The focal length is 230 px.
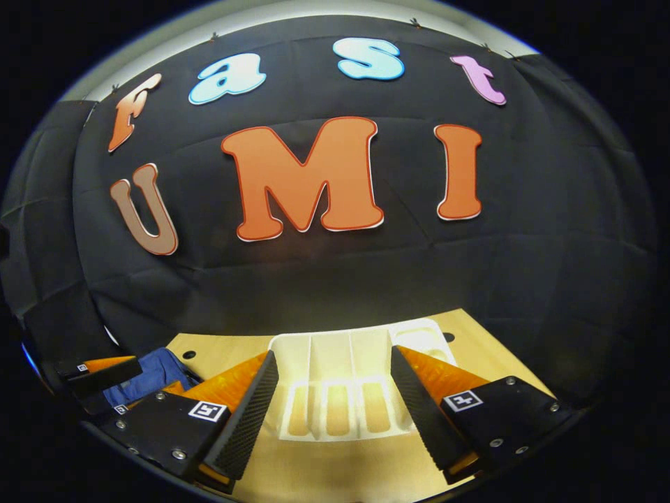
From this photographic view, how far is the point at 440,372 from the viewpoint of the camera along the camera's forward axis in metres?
0.10

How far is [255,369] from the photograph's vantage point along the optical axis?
0.387 feet

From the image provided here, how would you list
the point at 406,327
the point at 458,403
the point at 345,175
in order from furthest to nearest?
1. the point at 345,175
2. the point at 406,327
3. the point at 458,403

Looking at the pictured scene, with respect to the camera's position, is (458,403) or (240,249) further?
(240,249)

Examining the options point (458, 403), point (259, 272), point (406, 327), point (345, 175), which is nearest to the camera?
point (458, 403)

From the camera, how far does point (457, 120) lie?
0.45 metres

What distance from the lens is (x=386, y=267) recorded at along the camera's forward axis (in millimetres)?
597

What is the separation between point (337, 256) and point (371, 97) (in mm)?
494

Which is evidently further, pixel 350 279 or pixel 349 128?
pixel 350 279

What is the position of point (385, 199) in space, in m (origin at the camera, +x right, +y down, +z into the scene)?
(0.126, -0.146, 0.528)

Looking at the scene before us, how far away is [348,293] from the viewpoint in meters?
0.62

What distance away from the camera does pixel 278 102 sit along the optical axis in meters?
0.43

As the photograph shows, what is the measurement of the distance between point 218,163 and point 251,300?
45.3 cm

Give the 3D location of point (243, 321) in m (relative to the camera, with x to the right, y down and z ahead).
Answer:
(-0.297, 0.259, 0.653)

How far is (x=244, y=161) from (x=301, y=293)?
0.43 metres

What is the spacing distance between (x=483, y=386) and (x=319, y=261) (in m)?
0.53

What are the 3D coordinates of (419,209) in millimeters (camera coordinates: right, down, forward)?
(222, -123, 541)

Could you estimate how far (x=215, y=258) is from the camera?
559 millimetres

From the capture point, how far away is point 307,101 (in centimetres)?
43.1

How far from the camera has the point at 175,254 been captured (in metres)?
0.54

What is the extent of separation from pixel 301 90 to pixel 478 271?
0.80 m

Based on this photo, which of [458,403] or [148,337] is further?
[148,337]

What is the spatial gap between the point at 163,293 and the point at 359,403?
73.1 centimetres
